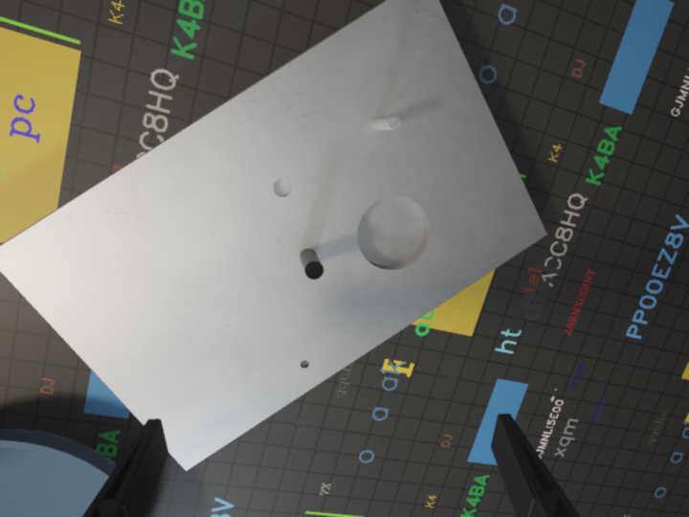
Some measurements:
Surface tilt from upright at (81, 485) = 90°
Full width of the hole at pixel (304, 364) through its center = 0.4cm
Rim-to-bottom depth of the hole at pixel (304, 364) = 0.3cm
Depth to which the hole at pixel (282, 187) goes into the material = 0.3cm
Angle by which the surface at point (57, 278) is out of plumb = 90°
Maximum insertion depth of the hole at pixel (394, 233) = 0.8cm
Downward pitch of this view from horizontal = 72°
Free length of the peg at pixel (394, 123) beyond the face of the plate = 2.6cm
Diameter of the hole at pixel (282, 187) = 0.8cm
